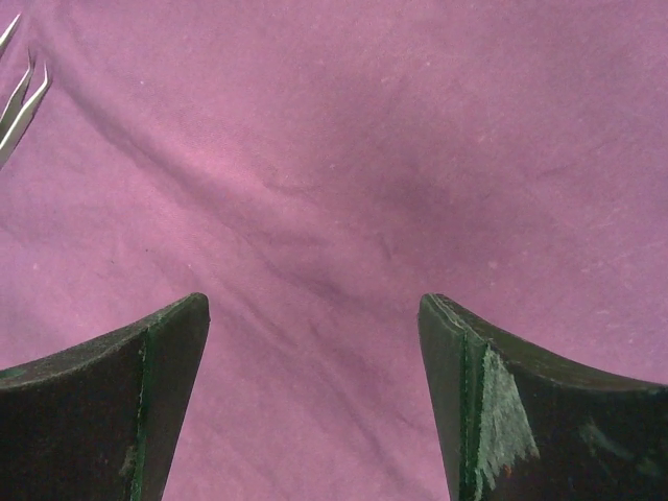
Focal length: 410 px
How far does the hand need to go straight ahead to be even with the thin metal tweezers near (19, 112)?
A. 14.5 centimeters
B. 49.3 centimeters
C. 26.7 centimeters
A.
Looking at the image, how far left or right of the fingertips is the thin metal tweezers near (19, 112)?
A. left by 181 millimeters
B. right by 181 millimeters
A.
